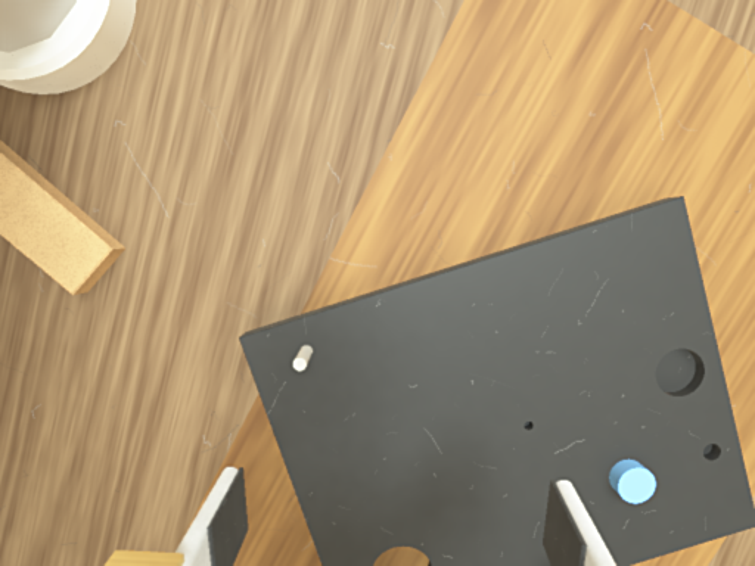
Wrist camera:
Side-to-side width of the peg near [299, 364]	0.5 cm
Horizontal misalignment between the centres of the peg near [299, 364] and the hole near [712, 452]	20.4 cm
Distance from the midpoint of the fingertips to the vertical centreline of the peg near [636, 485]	12.8 cm
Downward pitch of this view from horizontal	83°
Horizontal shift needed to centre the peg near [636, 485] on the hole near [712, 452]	4.3 cm
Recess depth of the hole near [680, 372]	0.6 cm
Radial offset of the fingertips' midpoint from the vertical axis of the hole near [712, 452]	16.5 cm
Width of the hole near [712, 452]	0.9 cm
